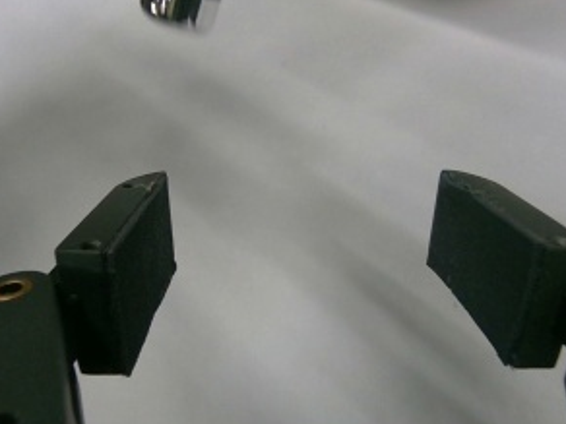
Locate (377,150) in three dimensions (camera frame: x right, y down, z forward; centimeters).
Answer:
(3.8, -2.5, 17.3)

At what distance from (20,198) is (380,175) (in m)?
0.18

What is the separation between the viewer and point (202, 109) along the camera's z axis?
0.21 m

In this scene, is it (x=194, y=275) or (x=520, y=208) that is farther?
(x=194, y=275)

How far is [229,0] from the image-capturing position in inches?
9.67

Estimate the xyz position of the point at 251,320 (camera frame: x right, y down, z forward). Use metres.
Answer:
(-0.012, 0.039, 0.153)

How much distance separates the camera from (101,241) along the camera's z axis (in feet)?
0.23

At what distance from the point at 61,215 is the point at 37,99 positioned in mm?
95

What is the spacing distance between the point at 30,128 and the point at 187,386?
0.598 ft

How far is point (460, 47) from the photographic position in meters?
0.19

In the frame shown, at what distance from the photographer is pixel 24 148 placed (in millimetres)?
233

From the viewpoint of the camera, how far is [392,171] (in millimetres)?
167

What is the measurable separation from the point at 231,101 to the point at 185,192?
0.05 metres

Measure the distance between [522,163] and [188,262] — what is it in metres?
0.13

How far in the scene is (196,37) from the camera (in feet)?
0.78

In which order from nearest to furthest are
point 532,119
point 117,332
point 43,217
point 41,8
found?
point 117,332 < point 532,119 < point 43,217 < point 41,8

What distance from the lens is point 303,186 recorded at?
0.17m

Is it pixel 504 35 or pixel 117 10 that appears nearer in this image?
pixel 504 35

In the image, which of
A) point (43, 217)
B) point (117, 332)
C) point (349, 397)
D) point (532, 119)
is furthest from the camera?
point (43, 217)

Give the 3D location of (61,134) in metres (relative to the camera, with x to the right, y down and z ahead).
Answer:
(-0.123, -0.043, 0.230)

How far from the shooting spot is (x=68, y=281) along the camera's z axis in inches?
2.73

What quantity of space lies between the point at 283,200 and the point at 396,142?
0.169 feet

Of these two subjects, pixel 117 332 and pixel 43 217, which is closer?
pixel 117 332
